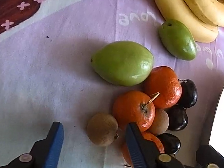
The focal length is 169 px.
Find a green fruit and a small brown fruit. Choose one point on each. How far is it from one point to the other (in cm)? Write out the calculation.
Green fruit: at (121, 62), depth ≈ 12.9 cm
Small brown fruit: at (102, 133), depth ≈ 12.4 cm
Gap across the image ≈ 5.6 cm
Depth gap = 12.9 - 12.4 = 0.5 cm
Straight-line distance = sqrt(gap across the image^2 + depth gap^2) = sqrt(5.6^2 + 0.5^2) = 5.6 cm
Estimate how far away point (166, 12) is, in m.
0.18
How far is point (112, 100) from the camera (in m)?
0.15
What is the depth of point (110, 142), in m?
0.13
